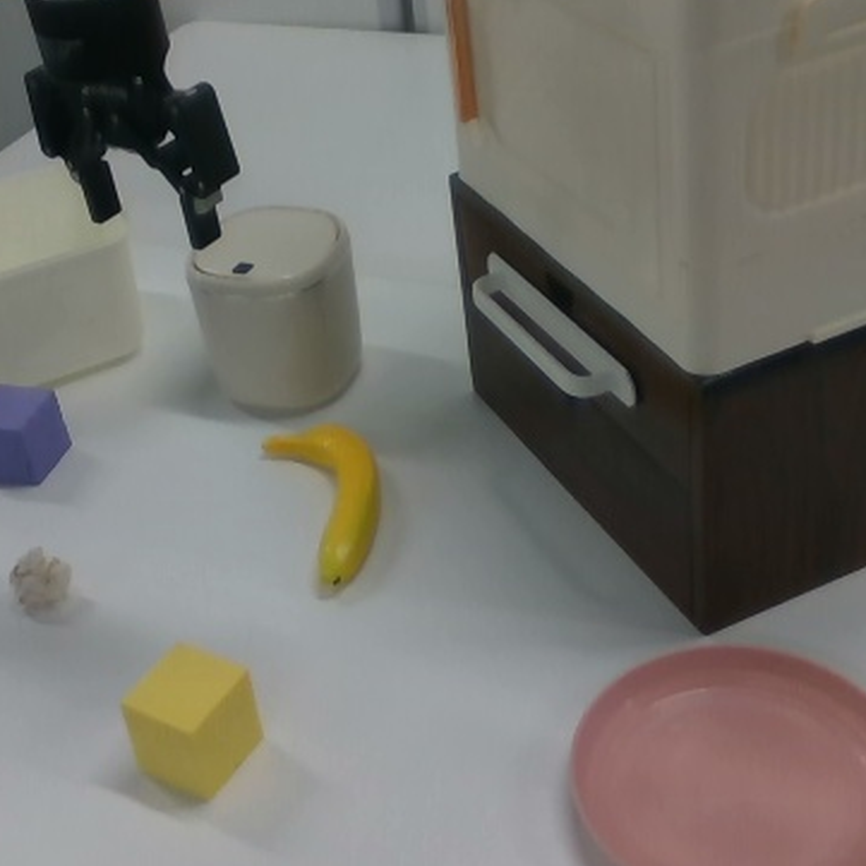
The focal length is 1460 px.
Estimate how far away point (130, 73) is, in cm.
83.5
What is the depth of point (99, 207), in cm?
94.1
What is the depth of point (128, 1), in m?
0.819
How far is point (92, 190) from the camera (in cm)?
93.4
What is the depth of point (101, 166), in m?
0.936
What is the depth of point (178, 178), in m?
0.863
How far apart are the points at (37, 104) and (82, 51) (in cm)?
10.2
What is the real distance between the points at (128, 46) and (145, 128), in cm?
5.2
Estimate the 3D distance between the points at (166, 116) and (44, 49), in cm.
8.0
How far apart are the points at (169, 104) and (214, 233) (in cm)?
9.1
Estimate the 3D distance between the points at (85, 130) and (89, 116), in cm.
1.7
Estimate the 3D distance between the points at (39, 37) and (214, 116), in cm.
10.9
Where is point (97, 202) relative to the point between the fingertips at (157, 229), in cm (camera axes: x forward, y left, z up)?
1.3, 4.1, 1.8
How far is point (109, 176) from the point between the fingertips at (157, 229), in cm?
5.2
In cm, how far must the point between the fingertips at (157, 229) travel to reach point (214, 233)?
5.7
